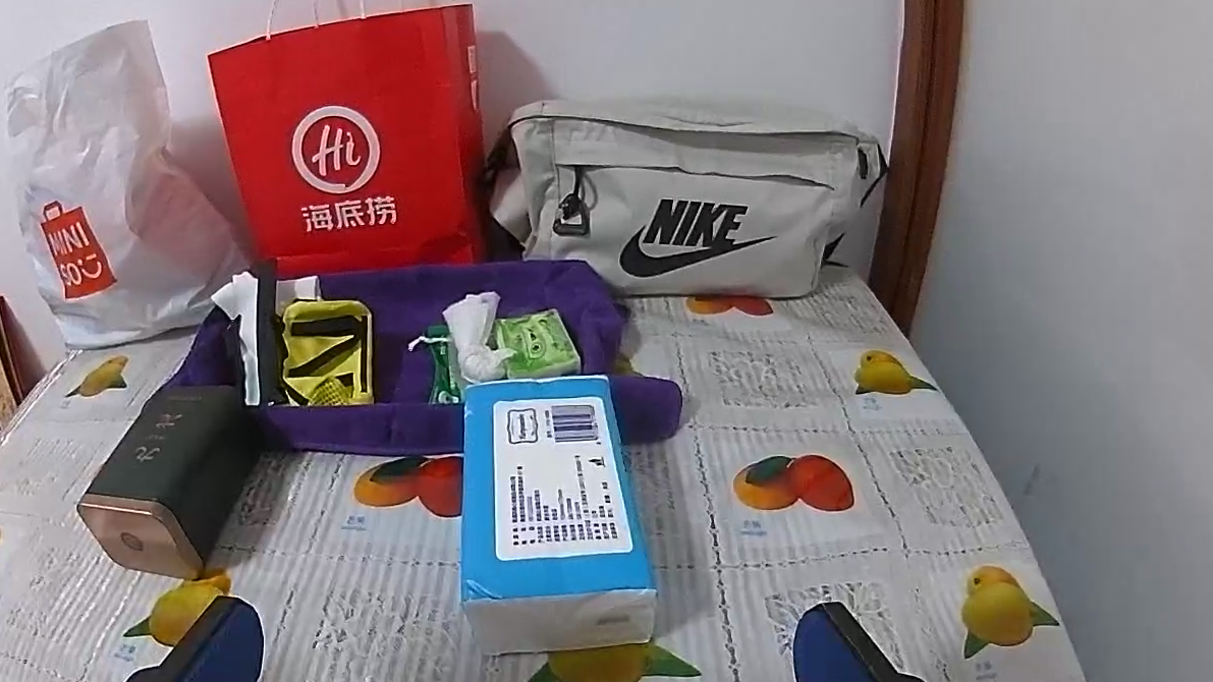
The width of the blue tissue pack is 3.4 inches.
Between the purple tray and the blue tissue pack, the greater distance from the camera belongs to the purple tray.
